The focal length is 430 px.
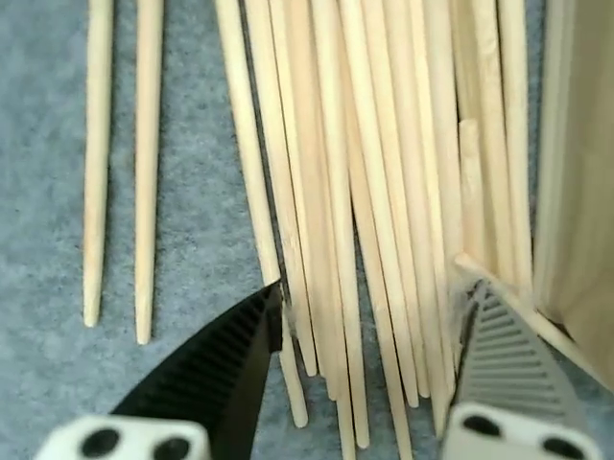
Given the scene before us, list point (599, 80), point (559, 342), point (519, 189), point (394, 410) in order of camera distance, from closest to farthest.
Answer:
point (599, 80)
point (519, 189)
point (559, 342)
point (394, 410)

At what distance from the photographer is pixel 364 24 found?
0.104m

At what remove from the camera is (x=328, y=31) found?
10.5cm

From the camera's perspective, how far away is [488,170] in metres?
0.123

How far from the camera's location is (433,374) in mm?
159

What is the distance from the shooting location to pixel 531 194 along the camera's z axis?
12.9 cm

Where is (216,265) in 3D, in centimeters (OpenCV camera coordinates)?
(-2.9, 1.2, 14.0)

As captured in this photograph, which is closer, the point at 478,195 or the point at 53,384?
the point at 478,195

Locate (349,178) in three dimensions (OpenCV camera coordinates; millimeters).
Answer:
(12, -15, 126)

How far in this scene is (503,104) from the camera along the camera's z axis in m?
0.116

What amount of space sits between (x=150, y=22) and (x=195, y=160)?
36 millimetres

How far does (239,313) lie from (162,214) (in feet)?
0.137

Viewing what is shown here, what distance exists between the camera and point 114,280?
14.3 centimetres

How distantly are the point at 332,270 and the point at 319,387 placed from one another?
0.054 m

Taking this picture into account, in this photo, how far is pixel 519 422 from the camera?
73mm

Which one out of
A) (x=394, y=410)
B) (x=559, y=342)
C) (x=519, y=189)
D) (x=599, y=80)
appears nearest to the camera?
(x=599, y=80)

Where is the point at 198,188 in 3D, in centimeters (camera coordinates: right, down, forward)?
(-3.2, -1.2, 12.7)

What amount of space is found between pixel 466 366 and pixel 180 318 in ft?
0.321

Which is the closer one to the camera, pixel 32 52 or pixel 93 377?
pixel 32 52

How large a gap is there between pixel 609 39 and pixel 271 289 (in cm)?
10.4

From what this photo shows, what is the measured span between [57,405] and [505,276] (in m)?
0.176

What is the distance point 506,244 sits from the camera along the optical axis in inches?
5.28
